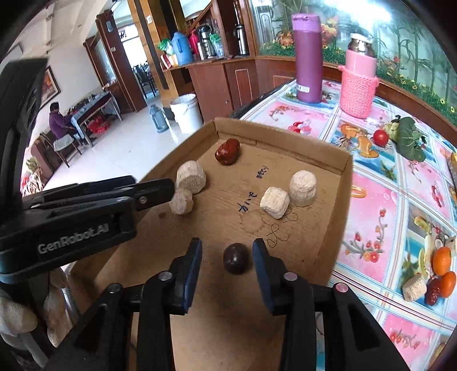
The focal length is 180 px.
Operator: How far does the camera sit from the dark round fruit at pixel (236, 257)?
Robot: It's about 13.1 cm away.
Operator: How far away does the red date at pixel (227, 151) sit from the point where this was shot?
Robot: Depth: 21.5 cm.
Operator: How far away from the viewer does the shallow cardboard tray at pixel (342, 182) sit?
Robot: Its depth is about 16.7 cm.
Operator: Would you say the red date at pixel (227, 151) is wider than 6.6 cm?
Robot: No.
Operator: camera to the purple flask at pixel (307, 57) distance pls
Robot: Looks like 24.6 cm.
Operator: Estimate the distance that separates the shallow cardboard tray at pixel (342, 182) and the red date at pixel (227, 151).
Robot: Around 14.5 cm, point to point.
